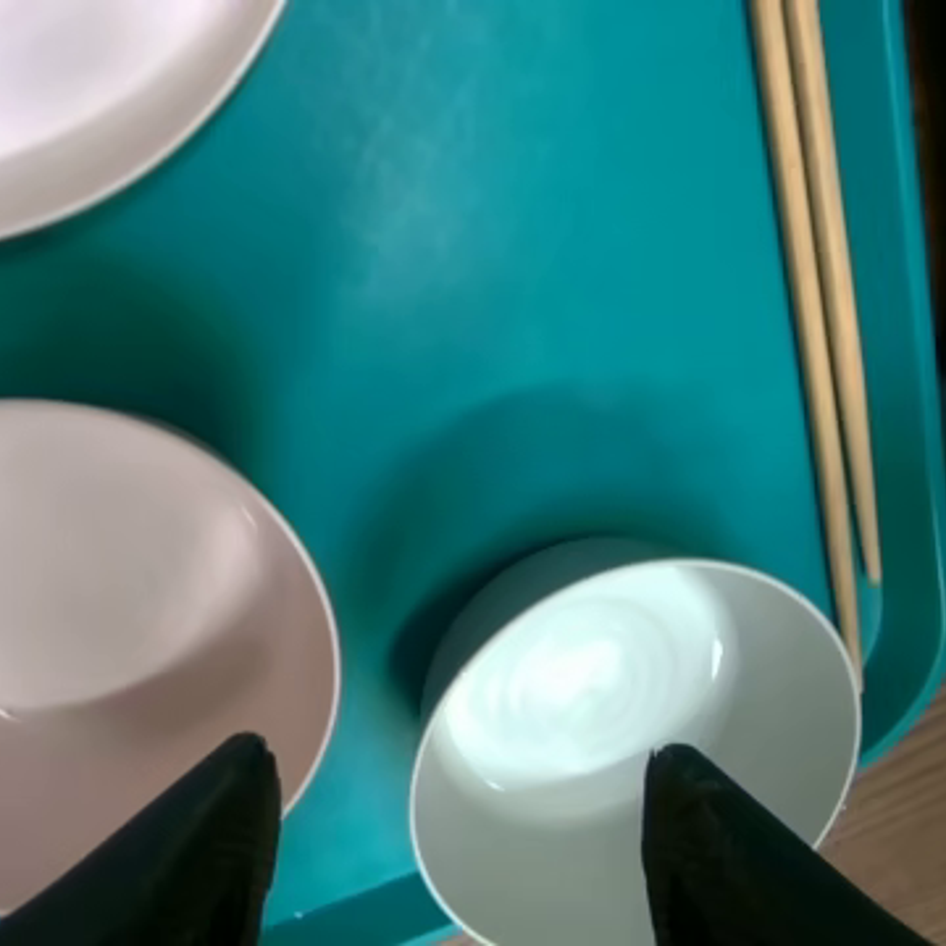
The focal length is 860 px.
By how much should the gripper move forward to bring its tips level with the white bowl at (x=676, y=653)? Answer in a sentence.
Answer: The forward distance from the fingertips along the approach axis to the white bowl at (x=676, y=653) is 13.7 centimetres.
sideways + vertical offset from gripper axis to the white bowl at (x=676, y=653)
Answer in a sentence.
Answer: Aligning the claw with the white bowl at (x=676, y=653) in the tool frame takes 6.4 centimetres to the right and 8.9 centimetres down.
